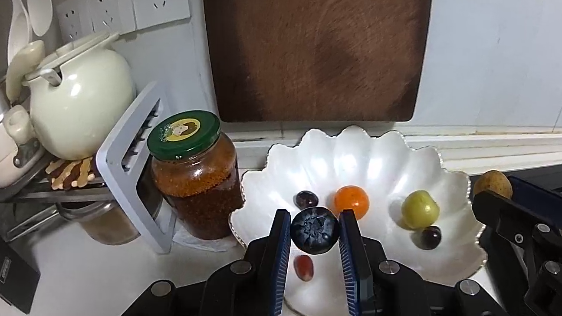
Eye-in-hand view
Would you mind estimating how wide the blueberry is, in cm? 2.2 centimeters
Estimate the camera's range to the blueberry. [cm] 11.1 centimeters
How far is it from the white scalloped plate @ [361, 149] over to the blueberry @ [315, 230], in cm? 28.7 centimeters
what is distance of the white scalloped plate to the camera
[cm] 38.8 centimeters
